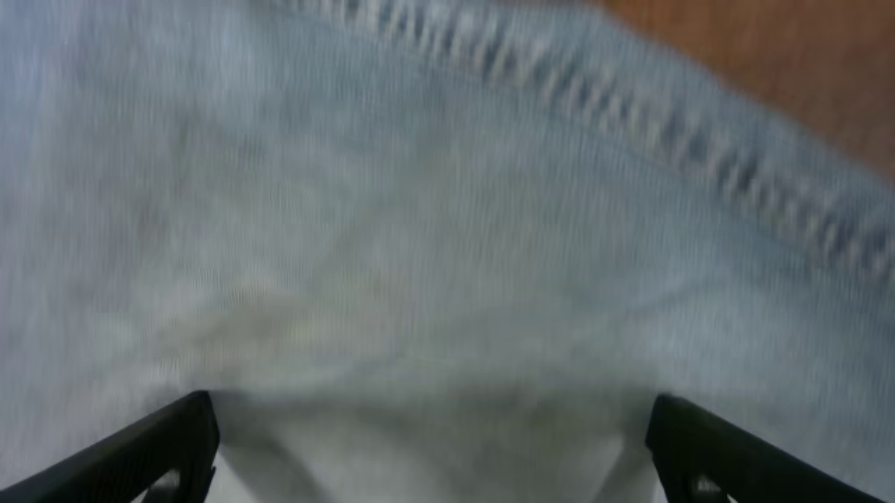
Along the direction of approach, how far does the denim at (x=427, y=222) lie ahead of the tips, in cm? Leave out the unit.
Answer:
2.6
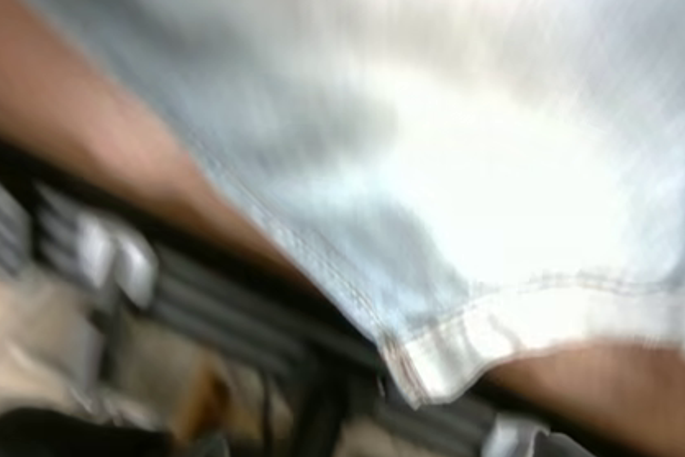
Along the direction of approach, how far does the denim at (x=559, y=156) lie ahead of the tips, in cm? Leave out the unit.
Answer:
10.4
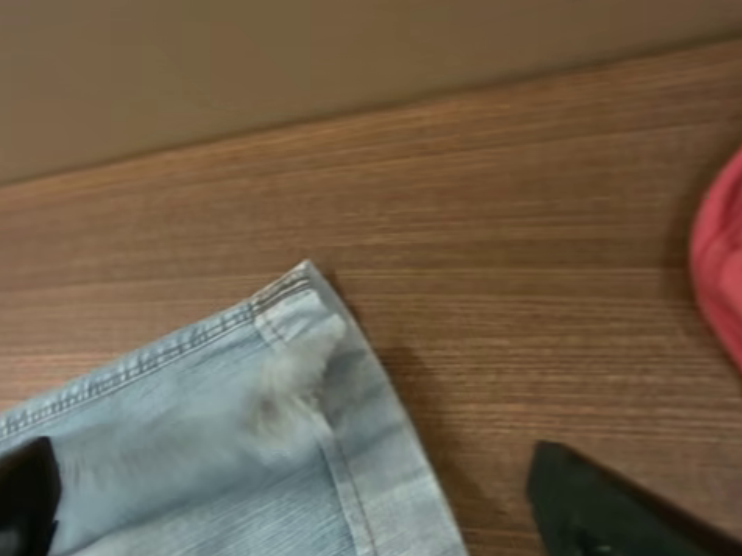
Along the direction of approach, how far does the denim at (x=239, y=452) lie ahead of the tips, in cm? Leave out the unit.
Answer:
9.8
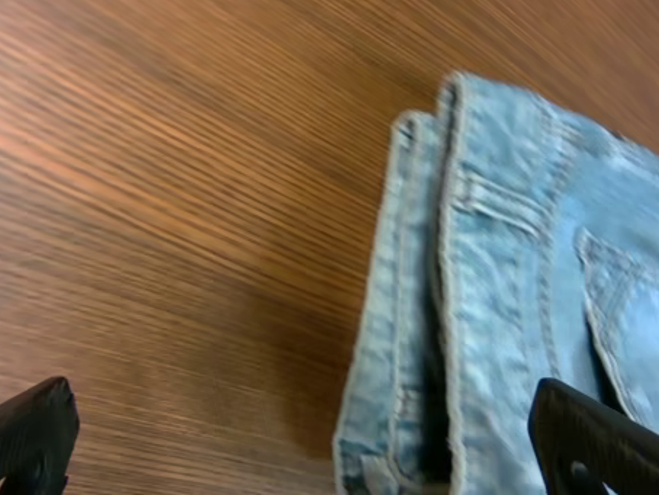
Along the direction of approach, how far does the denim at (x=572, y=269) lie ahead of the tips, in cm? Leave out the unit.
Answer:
12.6
